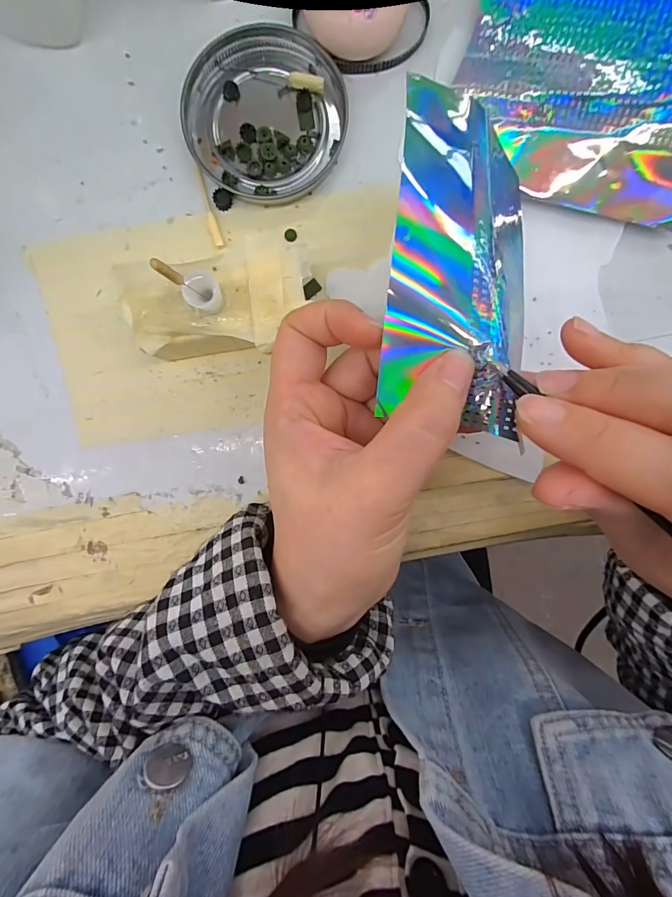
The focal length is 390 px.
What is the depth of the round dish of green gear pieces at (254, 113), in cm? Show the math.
Edge pixels: (265, 22), (265, 205)
Physical span ≈ 9.0 cm
Span in pixels = 205 − 22 = 183 px
Depth = focal length × physical span ÷ span in pixels = 390 × 9.0 ÷ 183 = 19.2 cm
